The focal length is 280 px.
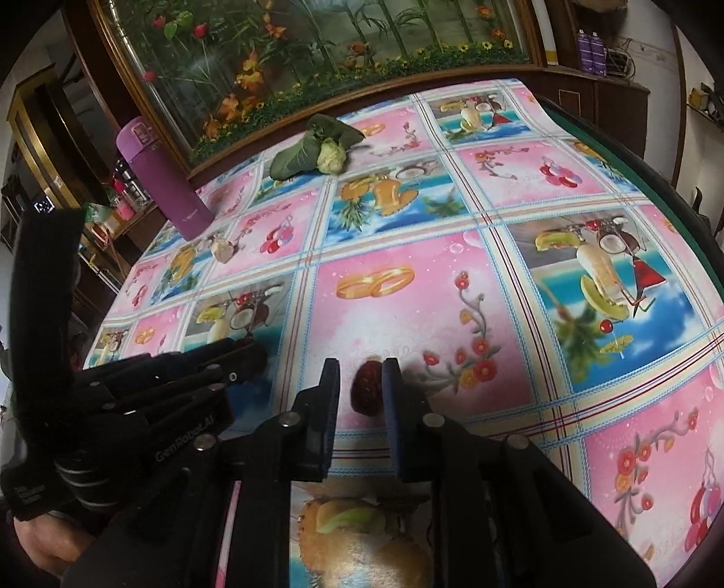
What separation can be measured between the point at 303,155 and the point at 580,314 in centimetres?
34.1

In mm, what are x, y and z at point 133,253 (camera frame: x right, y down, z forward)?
(-1696, -336, 1577)

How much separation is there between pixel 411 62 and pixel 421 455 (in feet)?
4.117

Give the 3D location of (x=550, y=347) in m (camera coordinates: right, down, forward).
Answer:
(0.097, 0.025, 0.116)

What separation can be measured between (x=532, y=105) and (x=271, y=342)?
45.6 centimetres

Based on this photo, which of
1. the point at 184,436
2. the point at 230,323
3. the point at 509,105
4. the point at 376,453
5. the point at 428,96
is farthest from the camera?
the point at 428,96

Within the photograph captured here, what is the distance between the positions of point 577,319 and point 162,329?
36.4 centimetres

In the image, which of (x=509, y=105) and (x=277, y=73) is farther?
(x=277, y=73)

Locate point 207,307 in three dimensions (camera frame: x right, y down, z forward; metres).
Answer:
(-0.146, 0.009, 0.241)

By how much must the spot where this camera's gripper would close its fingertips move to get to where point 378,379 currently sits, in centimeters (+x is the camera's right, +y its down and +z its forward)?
(0.9, 0.6, 1.2)

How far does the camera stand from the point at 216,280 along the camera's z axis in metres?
0.266

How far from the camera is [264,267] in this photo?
24.3 cm

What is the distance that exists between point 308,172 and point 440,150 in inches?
7.35

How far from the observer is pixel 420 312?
158mm

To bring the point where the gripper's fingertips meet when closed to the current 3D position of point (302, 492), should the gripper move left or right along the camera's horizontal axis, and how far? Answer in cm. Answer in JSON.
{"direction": "left", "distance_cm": 2.9}

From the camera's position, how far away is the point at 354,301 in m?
0.180

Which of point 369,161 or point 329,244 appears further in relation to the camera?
point 369,161

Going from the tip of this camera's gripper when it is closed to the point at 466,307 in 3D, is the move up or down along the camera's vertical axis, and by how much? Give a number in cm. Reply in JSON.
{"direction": "up", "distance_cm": 3.1}

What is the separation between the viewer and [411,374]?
0.137 m

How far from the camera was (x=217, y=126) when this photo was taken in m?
1.026

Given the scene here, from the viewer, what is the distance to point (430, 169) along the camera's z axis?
0.852 ft

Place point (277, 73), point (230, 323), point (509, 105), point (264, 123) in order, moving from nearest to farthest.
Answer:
point (230, 323), point (509, 105), point (277, 73), point (264, 123)

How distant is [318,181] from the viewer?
331 millimetres

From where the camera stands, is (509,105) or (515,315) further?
(509,105)

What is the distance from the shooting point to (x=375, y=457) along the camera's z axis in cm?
11.5

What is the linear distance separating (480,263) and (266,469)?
16.1 centimetres

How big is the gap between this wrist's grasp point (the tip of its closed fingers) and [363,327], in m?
0.041
